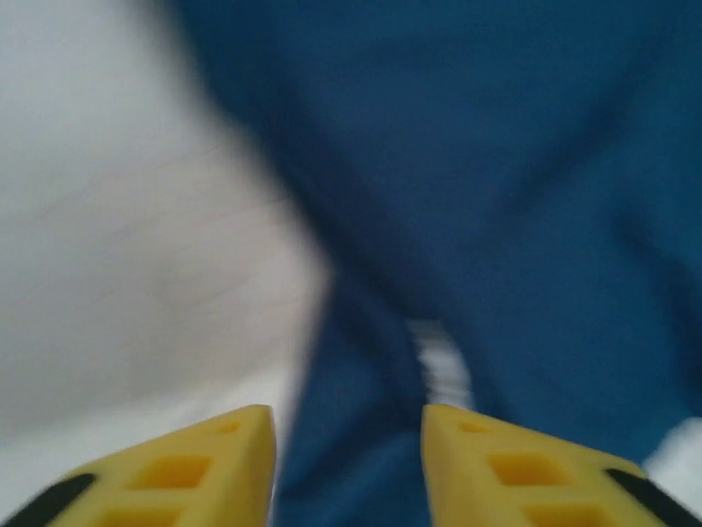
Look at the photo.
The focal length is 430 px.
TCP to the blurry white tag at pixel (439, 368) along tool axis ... 7 cm.
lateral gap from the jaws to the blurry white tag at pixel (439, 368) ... Right 4 cm.
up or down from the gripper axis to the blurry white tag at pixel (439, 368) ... Down.
